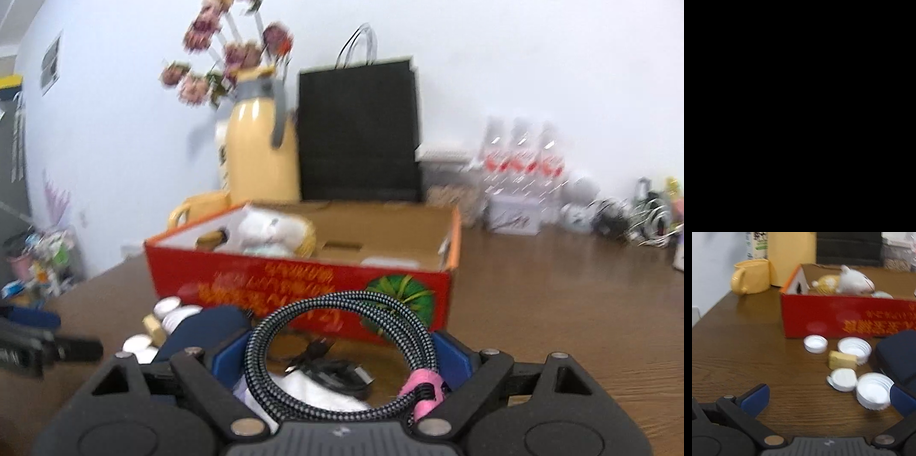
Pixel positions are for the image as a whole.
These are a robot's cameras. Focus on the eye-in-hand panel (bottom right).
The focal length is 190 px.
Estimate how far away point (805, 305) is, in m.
0.247
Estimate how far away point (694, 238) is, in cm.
58.6
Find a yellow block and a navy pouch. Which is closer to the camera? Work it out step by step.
Yellow block: pixel (842, 359), depth: about 21.2 cm
Navy pouch: pixel (915, 361), depth: about 18.6 cm
Compare the depths: 18.6 < 21.2
Answer: navy pouch
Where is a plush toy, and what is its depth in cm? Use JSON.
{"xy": [851, 283], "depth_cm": 30.7}
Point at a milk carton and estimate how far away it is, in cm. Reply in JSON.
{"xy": [758, 235], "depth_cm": 47.6}
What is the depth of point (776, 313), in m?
0.354
